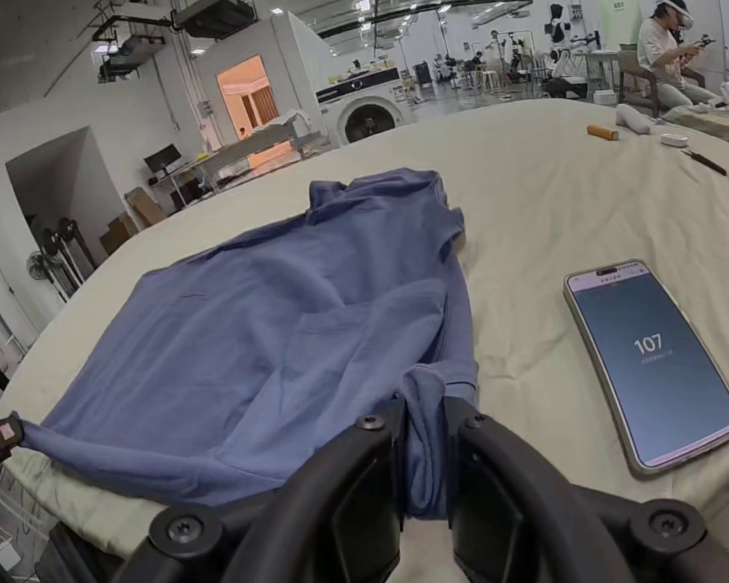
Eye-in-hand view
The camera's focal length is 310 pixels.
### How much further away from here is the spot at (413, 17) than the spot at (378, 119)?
366cm

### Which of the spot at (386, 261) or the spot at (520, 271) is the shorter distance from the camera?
the spot at (520, 271)

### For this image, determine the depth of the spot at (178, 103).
523cm

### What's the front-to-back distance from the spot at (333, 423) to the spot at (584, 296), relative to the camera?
3cm

